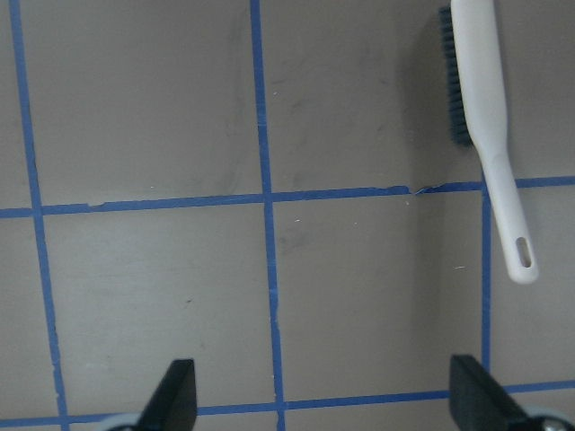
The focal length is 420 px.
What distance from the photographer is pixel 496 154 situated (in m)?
0.39

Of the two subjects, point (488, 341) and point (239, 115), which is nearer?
point (239, 115)

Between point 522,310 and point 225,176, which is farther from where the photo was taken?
point 522,310

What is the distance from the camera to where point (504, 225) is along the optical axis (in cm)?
38.0

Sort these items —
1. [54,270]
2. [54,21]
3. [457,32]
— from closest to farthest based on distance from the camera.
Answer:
1. [457,32]
2. [54,21]
3. [54,270]

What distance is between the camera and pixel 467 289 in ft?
1.52

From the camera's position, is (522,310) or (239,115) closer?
(239,115)

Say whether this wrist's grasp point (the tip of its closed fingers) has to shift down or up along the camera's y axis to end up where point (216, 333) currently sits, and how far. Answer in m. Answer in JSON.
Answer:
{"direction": "down", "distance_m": 0.074}

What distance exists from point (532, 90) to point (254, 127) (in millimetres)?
297

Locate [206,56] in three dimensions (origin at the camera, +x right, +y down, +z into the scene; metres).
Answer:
(-0.088, -0.160, 0.425)

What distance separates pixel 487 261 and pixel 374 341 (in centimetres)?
15.4

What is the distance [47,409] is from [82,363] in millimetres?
71

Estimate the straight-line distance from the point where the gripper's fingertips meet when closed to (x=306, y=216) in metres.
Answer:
0.29

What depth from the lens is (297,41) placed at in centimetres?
42.6

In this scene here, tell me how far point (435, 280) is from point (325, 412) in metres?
0.20

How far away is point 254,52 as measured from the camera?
0.43m

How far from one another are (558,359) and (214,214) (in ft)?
1.40

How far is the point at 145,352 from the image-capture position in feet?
1.52

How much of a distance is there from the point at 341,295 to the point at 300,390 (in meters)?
0.12

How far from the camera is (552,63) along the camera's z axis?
436 mm

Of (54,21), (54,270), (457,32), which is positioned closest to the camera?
(457,32)

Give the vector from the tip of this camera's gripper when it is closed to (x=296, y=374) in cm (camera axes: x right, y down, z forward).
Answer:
(-0.7, 12.4, 31.2)

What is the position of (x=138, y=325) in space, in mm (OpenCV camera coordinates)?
(-170, 125, 458)

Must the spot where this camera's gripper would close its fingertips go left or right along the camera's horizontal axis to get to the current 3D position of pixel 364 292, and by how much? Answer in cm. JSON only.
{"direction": "right", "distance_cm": 6.9}

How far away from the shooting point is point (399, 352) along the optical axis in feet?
1.55

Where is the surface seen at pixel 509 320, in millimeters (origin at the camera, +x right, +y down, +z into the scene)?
(247, 122, 471)

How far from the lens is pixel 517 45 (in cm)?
43.2
